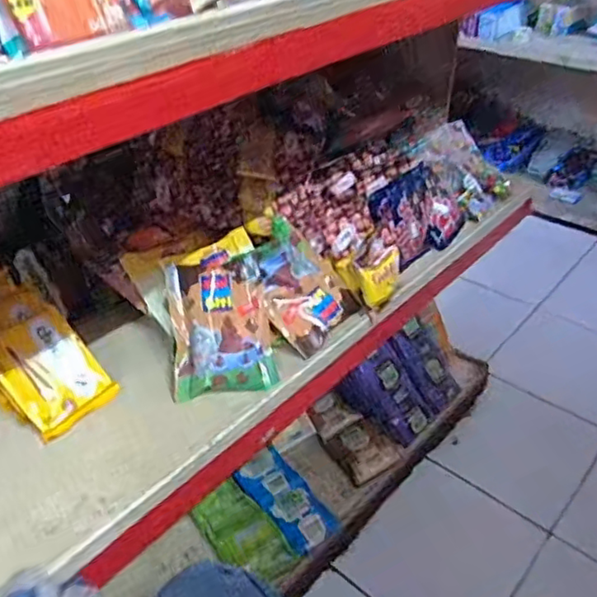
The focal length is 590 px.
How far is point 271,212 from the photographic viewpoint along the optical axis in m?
0.76

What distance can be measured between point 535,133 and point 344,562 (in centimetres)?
157.4

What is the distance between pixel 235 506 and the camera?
99.9 centimetres

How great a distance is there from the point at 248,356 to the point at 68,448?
0.694 ft

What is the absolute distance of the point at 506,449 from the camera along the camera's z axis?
4.093 feet

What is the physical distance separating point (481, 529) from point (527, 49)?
55.32 inches

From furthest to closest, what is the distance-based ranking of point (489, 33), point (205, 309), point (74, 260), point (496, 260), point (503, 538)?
point (489, 33) > point (496, 260) > point (503, 538) > point (74, 260) > point (205, 309)

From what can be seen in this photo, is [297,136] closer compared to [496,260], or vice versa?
[297,136]

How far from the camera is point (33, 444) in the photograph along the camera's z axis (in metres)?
0.62

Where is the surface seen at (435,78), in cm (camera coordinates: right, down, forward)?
(23.2, -37.2, 100.5)

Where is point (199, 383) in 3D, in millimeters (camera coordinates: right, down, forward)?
(-111, 94, 661)

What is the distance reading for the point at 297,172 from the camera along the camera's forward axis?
77.7cm

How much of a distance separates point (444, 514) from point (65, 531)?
72.2cm

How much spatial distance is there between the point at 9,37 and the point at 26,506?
426 mm

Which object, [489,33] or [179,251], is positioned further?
[489,33]

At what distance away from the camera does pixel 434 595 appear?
964 mm

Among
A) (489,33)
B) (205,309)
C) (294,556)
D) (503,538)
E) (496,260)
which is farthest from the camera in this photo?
(489,33)

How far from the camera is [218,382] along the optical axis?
2.159ft

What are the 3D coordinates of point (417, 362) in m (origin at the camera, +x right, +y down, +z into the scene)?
(0.233, 0.125, 1.161)

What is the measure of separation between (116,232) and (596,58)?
1463mm

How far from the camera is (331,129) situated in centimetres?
82.9

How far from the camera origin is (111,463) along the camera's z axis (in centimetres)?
60.2

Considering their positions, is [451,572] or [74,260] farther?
[451,572]
